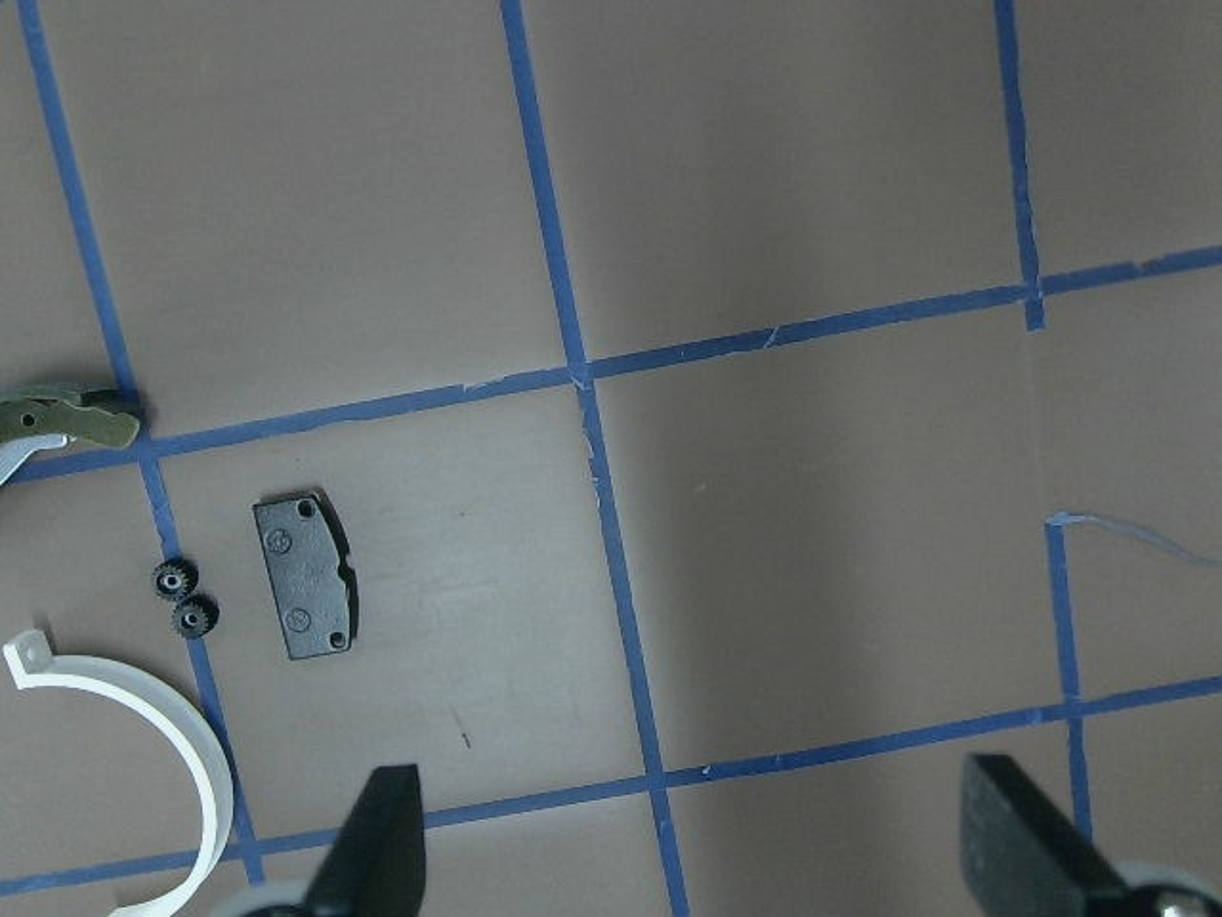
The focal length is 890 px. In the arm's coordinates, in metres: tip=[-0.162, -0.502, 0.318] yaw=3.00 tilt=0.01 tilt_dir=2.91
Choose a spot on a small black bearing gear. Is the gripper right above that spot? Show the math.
Small black bearing gear: pixel (193, 616)
Where the gripper would land: (639, 499)
Error right in the picture ≈ -0.245 m
Error up in the picture ≈ -0.058 m
Picture right, in the arm's axes = (cos(yaw), sin(yaw)) = (cos(3.00), sin(3.00)) = (-0.990, 0.141)
Picture up, in the arm's axes = (-sin(yaw), cos(yaw)) = (-0.141, -0.990)
Move = error right × picture right + error up × picture up = -0.245 × (-0.990, 0.141) + (-0.058) × (-0.141, -0.990) = (0.251, 0.023) m
Goal = tip + move = (-0.162, -0.502) + (0.251, 0.023) = (0.089, -0.479) m
Length of the move = √(0.251² + 0.023²) = 0.252 m
Lined up (within 0.02 m)? 0.252 ≥ 0.02, so no
